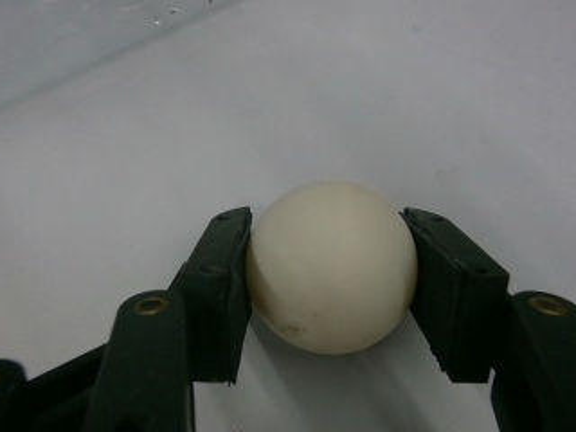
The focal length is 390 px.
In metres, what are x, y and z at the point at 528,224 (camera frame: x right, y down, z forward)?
(0.072, 0.002, 0.115)

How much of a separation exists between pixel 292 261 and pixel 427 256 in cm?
2.8

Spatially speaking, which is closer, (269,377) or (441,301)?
(441,301)

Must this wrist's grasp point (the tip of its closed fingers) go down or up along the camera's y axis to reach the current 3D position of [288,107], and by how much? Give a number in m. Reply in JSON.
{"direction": "up", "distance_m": 0.044}

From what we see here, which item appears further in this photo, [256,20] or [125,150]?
[256,20]

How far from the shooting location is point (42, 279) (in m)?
0.11

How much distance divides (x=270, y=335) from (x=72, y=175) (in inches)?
3.19

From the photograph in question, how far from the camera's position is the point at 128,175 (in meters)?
0.12

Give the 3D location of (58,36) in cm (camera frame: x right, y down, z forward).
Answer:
(-8.7, -6.8, 14.9)

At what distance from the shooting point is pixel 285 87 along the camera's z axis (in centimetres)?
13.7

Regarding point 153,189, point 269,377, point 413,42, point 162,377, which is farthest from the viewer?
point 413,42

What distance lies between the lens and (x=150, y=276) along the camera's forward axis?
11.2cm

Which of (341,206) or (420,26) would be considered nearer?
(341,206)

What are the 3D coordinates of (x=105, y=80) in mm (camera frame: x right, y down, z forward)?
(-65, -49, 141)

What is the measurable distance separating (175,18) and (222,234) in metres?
0.11

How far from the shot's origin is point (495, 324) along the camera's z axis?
6.6cm

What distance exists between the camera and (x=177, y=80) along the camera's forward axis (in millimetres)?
140

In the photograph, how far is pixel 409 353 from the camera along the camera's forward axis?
0.335 feet

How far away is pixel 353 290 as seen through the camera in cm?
6.4

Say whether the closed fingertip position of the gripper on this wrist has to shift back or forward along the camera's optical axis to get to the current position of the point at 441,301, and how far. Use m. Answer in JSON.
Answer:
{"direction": "back", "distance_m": 0.042}

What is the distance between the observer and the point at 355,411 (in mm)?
97

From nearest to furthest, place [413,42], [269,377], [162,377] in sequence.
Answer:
[162,377] < [269,377] < [413,42]

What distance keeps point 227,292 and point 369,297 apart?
2.4 cm

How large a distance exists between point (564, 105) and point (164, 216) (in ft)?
0.45

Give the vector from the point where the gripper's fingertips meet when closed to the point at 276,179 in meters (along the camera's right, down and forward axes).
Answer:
(-0.014, -0.018, 0.011)

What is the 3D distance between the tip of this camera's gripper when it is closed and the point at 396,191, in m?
0.03
